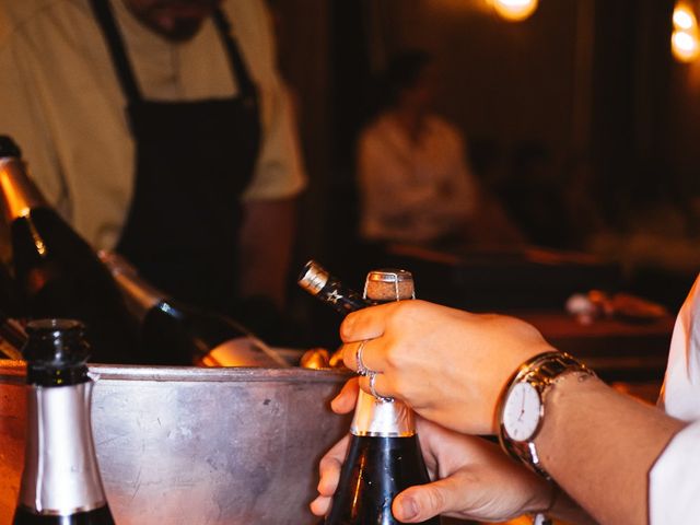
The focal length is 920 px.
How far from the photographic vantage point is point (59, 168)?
55.2 inches

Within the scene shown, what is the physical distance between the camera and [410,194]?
407cm

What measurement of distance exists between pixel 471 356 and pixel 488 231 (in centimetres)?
396

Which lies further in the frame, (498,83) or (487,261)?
(498,83)

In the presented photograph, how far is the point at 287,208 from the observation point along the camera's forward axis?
1.76m

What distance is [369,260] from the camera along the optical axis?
380cm

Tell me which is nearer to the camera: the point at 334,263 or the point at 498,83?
the point at 334,263

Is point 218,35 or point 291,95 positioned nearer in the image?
point 218,35

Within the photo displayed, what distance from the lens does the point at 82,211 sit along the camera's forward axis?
1387mm

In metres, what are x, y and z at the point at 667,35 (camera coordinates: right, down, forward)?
(2.31, -1.65, 6.70)

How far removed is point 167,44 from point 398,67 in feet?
8.85

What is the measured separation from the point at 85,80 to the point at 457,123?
204 inches

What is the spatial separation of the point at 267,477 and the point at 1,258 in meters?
0.44

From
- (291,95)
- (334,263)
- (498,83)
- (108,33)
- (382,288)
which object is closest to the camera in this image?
(382,288)

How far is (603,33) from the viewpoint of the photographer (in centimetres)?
674

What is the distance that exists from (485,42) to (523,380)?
6.00 metres

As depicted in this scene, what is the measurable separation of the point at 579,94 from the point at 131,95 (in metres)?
5.81

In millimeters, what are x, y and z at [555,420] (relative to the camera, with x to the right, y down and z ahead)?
(134, 103, 602)

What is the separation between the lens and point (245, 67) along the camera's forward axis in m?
1.62

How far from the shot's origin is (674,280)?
404 cm

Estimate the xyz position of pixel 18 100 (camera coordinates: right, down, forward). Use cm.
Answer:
(-48, -24, 134)

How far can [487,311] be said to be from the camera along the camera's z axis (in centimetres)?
187

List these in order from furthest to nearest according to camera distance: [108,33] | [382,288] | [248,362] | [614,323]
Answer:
[614,323] → [108,33] → [248,362] → [382,288]
